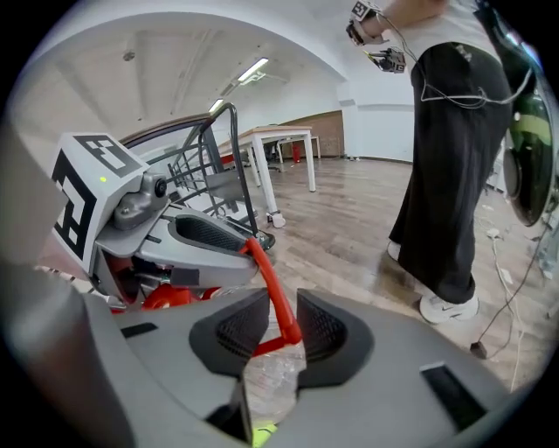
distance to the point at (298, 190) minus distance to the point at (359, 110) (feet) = -2.4
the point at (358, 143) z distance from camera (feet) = 9.7
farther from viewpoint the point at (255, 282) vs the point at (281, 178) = point at (281, 178)
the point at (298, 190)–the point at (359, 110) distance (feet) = 10.4
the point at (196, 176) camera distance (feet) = 6.8
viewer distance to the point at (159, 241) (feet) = 0.3
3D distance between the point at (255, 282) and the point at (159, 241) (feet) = 2.2
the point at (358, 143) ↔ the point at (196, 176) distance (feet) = 12.9
